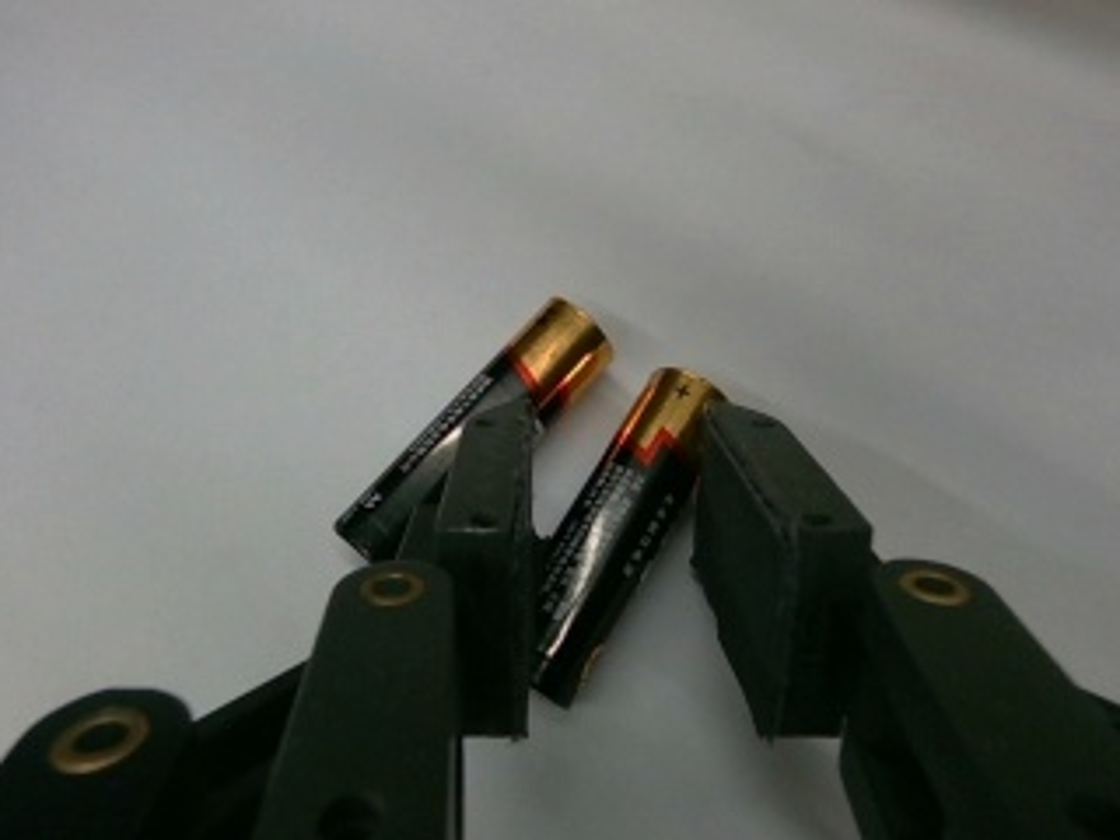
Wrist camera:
| the black-and-copper cylindrical battery at (642, 481) real width | 1.3cm |
| the black-and-copper cylindrical battery at (642, 481) tip-to-tip length | 4.8cm |
| the black-and-copper cylindrical battery at (642, 481) observed depth | 10.2cm |
